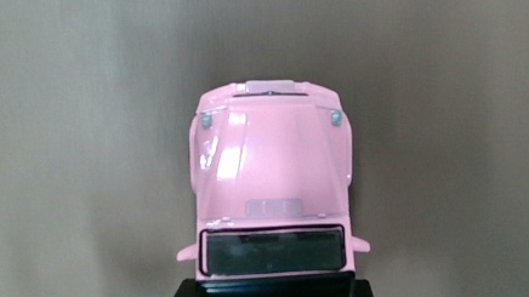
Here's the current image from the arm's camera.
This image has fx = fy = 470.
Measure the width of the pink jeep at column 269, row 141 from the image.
4.8 centimetres
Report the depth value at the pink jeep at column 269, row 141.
13.5 centimetres
